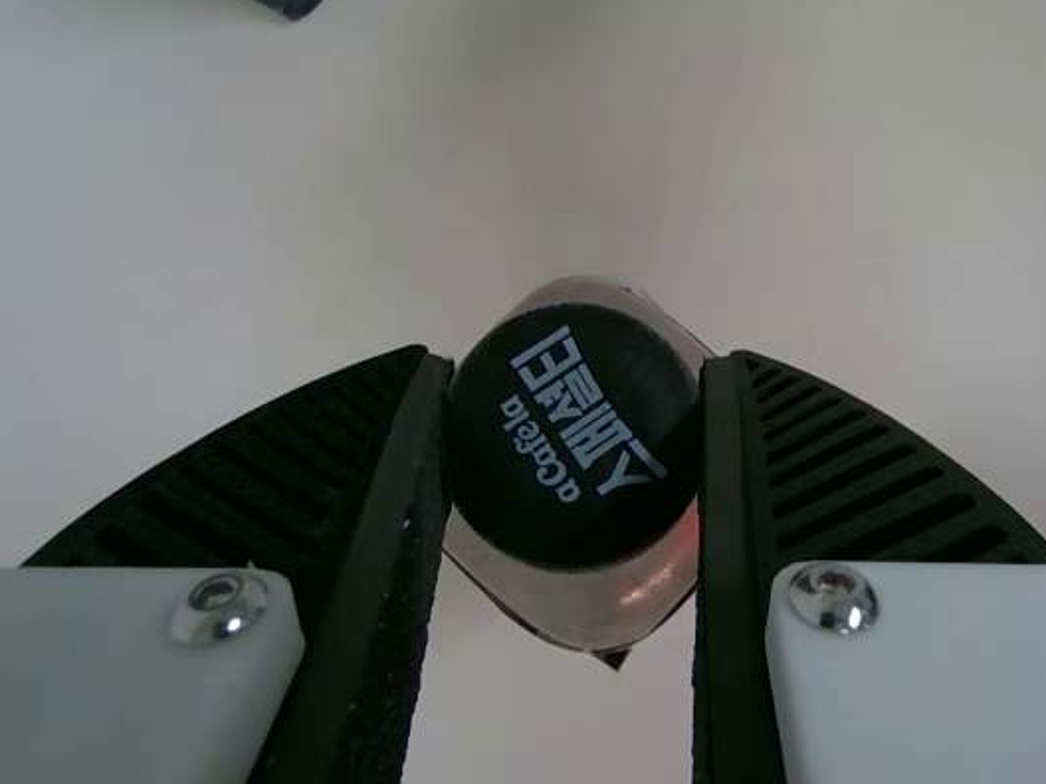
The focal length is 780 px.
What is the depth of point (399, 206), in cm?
35.6
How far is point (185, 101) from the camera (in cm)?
37.9
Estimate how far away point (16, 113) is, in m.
0.38
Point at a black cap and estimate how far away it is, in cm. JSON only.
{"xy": [573, 406], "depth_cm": 11.4}
